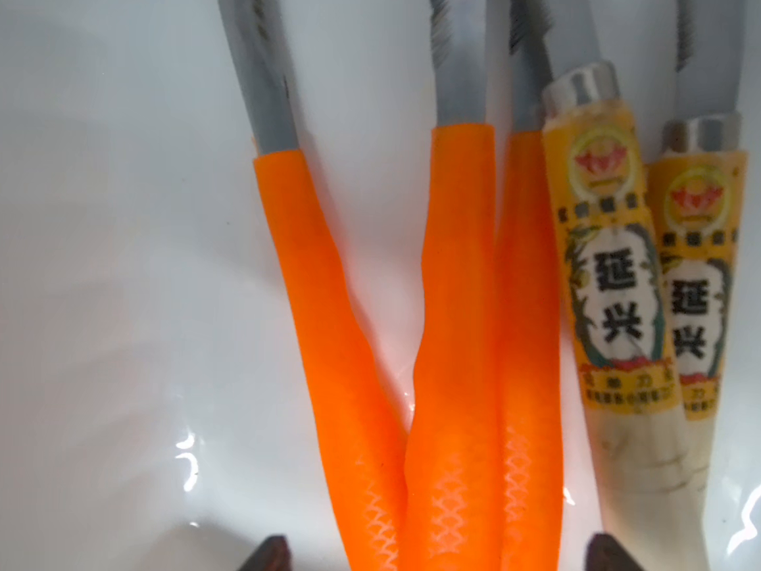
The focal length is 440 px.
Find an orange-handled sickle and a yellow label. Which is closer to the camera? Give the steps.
Orange-handled sickle: at (355, 417), depth ≈ 13.4 cm
Yellow label: at (596, 175), depth ≈ 10.1 cm
Comparison: 10.1 < 13.4
Closer: yellow label
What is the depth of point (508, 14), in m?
0.111
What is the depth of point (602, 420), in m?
0.111
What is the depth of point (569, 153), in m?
0.103
